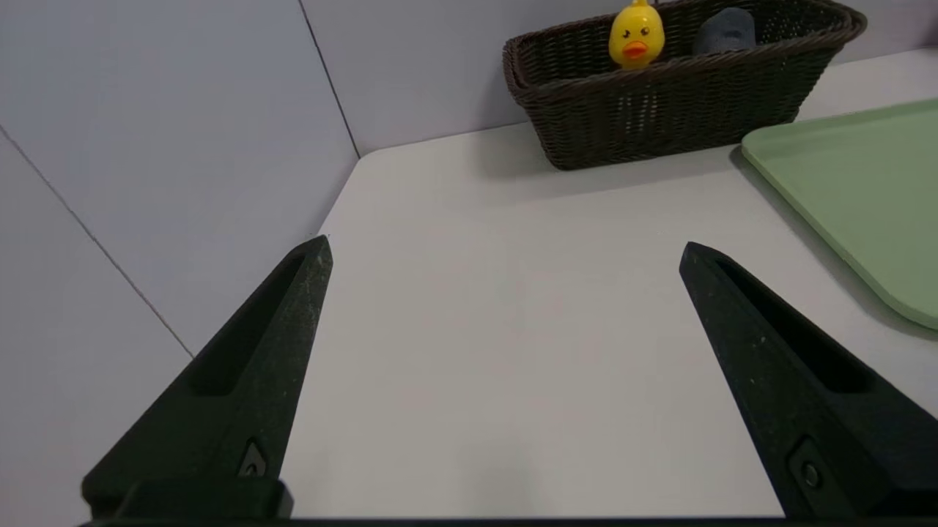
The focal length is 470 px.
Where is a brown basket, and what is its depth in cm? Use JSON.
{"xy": [613, 116], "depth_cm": 43.2}
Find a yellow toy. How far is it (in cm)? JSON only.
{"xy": [636, 37], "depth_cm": 43.6}
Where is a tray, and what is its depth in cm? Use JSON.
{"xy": [848, 165], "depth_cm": 38.9}
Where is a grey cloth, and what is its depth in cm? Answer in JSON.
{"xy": [728, 31], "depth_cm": 48.3}
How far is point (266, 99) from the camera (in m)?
0.461
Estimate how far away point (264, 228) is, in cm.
43.6
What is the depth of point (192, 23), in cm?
37.1
